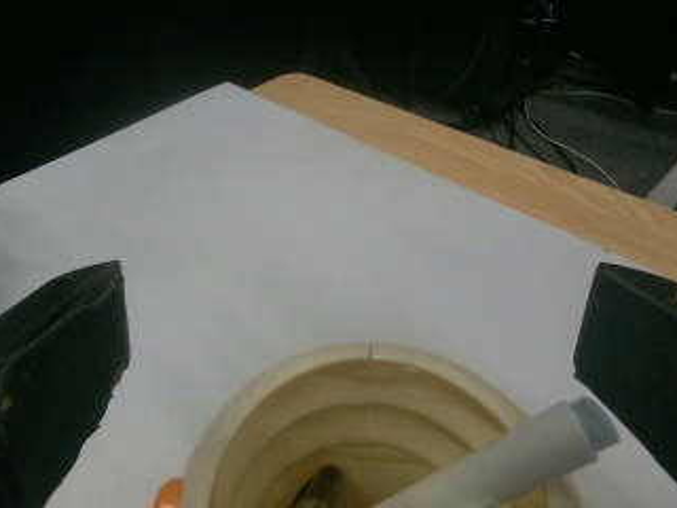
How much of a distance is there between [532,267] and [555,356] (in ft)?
0.209

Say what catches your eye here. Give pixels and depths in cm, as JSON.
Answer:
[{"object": "white tube", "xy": [502, 454], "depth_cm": 10.6}]

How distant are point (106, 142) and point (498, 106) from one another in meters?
1.436

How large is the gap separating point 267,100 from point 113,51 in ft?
1.240

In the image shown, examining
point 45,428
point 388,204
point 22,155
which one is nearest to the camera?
point 45,428

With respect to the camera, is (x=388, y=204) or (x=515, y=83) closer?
(x=388, y=204)

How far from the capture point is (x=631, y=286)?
0.259ft

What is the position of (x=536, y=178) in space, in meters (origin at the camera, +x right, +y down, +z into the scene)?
(0.161, -0.061, 0.388)

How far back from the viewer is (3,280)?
0.965 feet

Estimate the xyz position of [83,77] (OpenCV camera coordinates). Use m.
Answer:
(-0.376, -0.261, 0.649)

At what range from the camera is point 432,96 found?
1.468m

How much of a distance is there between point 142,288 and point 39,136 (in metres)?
0.485

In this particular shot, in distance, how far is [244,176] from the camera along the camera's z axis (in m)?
0.370

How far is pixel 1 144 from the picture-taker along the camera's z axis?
1.900 feet

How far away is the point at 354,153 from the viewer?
38.9cm

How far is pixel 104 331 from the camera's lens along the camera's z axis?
7.2 cm

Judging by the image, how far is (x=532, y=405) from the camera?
227mm

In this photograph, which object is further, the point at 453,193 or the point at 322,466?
the point at 453,193
